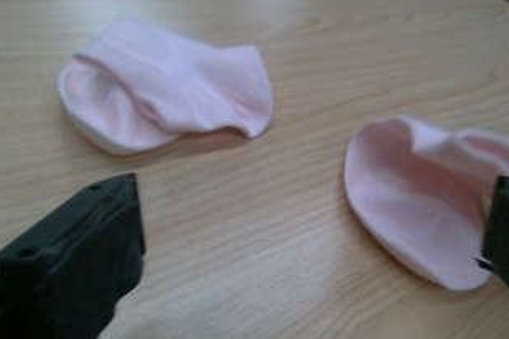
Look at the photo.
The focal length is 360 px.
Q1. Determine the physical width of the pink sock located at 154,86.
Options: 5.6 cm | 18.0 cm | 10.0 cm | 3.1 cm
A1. 10.0 cm

